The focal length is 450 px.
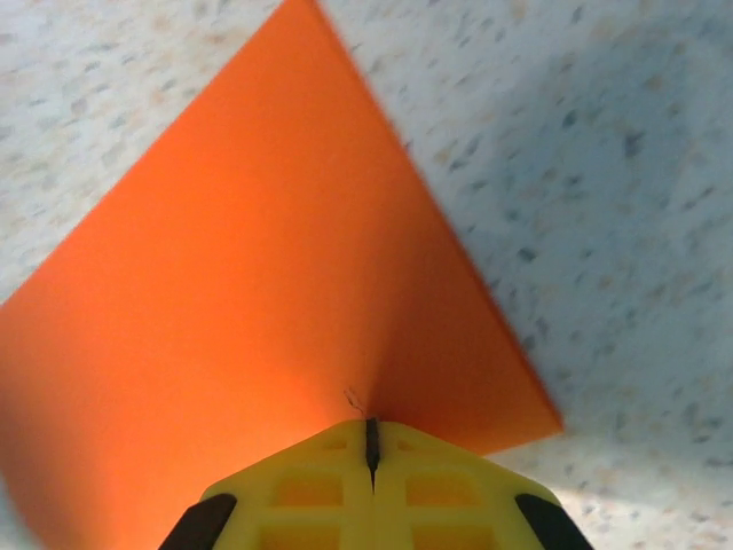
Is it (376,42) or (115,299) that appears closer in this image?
(376,42)

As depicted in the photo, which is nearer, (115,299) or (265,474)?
(265,474)

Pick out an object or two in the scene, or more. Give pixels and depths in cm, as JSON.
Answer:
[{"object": "sheet", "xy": [253, 288], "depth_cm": 10.2}]

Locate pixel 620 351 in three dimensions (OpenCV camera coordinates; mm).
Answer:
(44, 12, 77)

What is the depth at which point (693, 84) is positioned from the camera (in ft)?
0.21

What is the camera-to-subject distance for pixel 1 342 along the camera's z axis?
0.496 feet

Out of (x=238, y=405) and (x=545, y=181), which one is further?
(x=238, y=405)

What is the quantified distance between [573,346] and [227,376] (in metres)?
0.08

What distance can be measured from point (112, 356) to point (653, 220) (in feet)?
0.45

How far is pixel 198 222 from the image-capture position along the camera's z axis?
10.4 cm

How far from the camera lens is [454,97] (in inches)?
2.99

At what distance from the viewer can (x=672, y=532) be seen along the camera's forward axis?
8.3 centimetres

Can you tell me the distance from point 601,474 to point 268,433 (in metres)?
0.08

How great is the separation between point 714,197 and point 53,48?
0.459 ft

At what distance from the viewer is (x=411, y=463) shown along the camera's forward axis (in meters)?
0.07

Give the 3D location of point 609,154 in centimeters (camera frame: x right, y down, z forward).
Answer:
(3.8, -2.0, 7.0)

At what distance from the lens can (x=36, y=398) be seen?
0.15 meters

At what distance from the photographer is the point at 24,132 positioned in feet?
0.39
